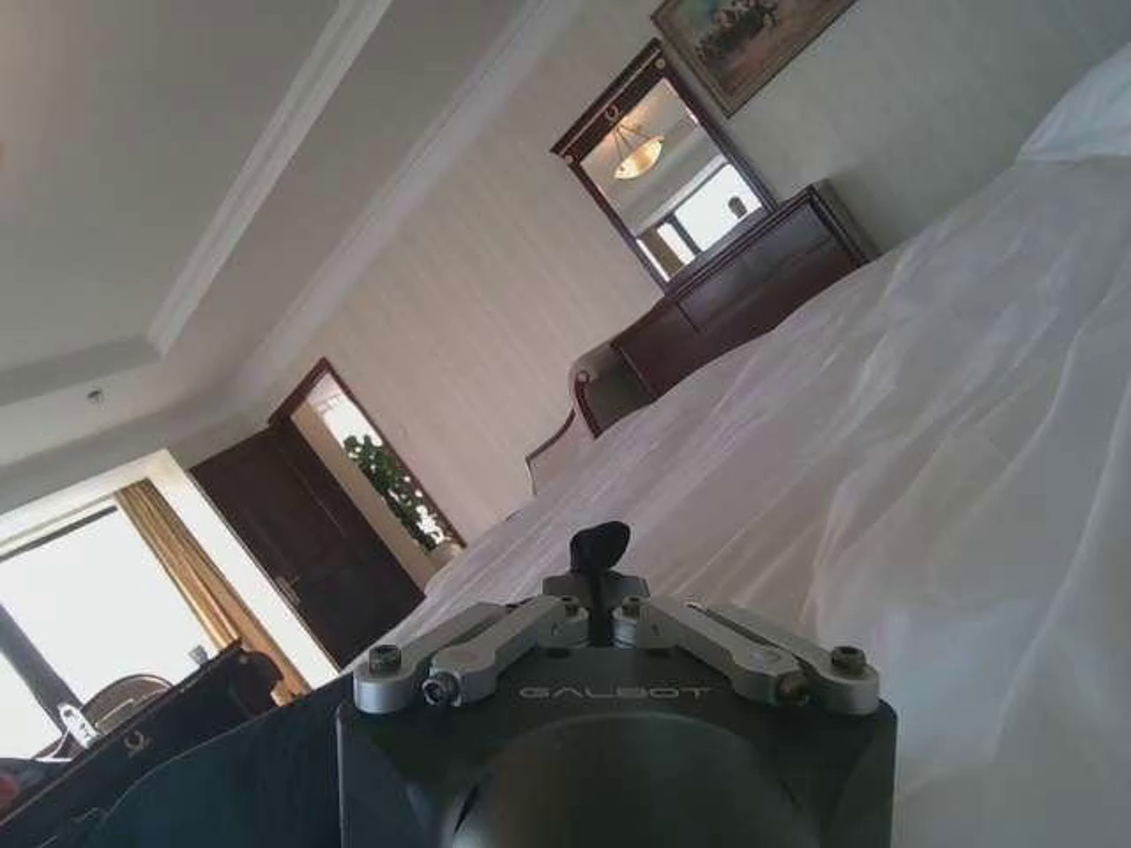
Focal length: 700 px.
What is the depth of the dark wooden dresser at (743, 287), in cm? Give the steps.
True size ≈ 115.4 cm
Edges: (631, 366), (847, 215)
Apparent size = √((847 - 631)² + (366 - 215)²) = 264 px
Distance from the camera = focal length × true size / apparent size = 700 × 115.4 / 264 = 306.0 cm
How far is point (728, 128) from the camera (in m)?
3.271
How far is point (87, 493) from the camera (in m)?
4.590
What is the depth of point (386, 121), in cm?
347.1
